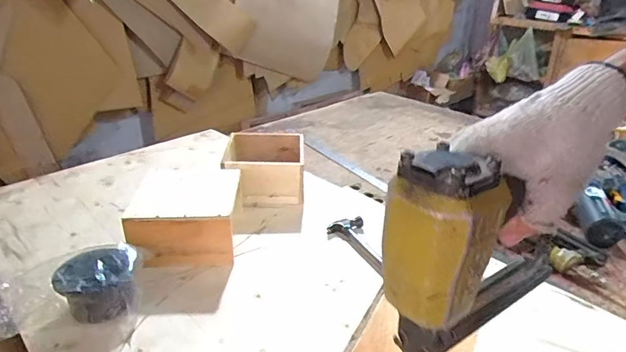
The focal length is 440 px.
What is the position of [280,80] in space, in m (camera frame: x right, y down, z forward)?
(-0.151, -0.441, 2.008)

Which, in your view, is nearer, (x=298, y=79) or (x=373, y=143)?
(x=373, y=143)

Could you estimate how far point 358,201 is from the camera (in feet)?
3.012

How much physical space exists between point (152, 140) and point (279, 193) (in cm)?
112.3

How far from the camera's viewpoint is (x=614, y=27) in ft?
6.881

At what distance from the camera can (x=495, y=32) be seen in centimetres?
260.3

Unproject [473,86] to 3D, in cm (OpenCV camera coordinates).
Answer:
(99.1, -55.4, 269.7)

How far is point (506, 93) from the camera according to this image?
2567 millimetres

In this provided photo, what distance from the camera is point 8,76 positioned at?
4.544ft

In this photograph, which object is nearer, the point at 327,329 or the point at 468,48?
the point at 327,329

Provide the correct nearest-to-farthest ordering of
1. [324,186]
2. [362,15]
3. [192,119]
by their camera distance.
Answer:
[324,186] < [192,119] < [362,15]

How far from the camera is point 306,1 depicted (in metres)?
1.784

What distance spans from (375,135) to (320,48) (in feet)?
2.866

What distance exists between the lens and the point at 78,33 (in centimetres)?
146.1

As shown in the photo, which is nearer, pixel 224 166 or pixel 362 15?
pixel 224 166

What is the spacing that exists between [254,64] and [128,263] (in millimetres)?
1370

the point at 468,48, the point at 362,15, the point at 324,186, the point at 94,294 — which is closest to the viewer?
the point at 94,294

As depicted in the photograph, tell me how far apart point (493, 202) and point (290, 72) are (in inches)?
72.21

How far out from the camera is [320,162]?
111.8 centimetres

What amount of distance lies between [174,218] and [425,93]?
2240 mm

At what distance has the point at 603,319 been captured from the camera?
2.010 ft

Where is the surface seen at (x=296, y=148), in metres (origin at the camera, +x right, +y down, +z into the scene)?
(-0.037, -0.063, 0.987)

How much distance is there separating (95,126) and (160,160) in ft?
2.220
